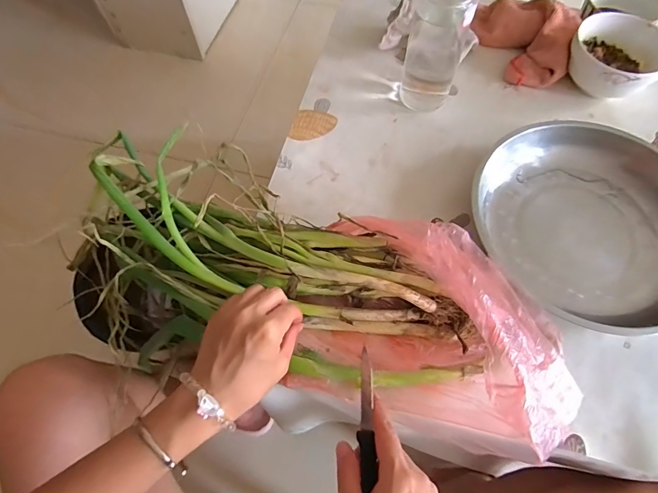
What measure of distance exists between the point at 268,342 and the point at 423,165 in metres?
0.32

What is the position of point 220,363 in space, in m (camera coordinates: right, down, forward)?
(-0.087, 0.095, 0.316)

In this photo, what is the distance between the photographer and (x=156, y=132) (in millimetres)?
1150

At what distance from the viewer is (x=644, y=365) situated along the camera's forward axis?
0.39m

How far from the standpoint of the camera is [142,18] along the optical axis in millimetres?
1192

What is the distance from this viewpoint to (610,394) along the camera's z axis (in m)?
0.38

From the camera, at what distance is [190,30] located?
3.949 feet

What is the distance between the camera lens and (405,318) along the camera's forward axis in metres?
0.40

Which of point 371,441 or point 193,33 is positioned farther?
point 193,33

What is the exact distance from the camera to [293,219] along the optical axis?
43.6 cm

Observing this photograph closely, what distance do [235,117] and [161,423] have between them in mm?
1022

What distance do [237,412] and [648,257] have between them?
0.47 metres

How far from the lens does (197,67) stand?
126.3 centimetres

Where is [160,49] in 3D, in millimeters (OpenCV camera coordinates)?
(-529, -622, 1268)

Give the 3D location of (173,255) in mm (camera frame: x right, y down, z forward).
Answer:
(-159, 10, 403)

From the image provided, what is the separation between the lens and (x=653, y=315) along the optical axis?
39.0cm

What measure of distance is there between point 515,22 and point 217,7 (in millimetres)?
1087

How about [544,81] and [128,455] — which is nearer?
[128,455]

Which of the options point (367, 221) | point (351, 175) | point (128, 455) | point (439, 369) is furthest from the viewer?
point (351, 175)

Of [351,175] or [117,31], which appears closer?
[351,175]

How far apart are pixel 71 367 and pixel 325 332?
0.29 m

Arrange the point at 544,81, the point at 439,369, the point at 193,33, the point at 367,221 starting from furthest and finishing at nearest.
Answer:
the point at 193,33 → the point at 544,81 → the point at 367,221 → the point at 439,369

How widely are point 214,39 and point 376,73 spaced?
3.148 feet
